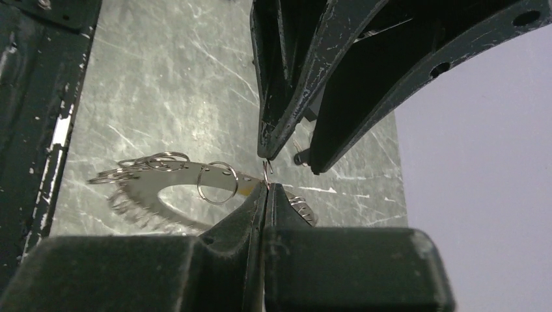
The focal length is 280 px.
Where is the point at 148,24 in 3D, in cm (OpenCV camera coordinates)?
(-18.2, -17.9, 38.3)

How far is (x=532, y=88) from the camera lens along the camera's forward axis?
1.855ft

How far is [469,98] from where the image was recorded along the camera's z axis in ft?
2.145

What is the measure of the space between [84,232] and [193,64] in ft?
0.848

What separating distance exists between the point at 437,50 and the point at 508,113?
0.631m

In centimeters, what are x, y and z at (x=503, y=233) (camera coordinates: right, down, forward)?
(44.5, 15.8, 55.8)

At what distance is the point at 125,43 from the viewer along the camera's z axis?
0.358 metres

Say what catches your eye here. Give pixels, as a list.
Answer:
- keyring (176, 175)

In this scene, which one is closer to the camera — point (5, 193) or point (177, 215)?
point (5, 193)

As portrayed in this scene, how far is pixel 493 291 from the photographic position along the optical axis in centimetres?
55.5

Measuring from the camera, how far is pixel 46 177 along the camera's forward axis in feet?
0.912

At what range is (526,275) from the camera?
522 mm

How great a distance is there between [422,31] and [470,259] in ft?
2.117

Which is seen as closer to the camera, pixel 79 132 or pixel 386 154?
pixel 79 132

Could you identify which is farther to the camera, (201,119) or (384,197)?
(384,197)

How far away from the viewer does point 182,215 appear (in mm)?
357

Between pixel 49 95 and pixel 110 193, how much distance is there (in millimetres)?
120

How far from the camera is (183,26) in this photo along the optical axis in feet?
1.373
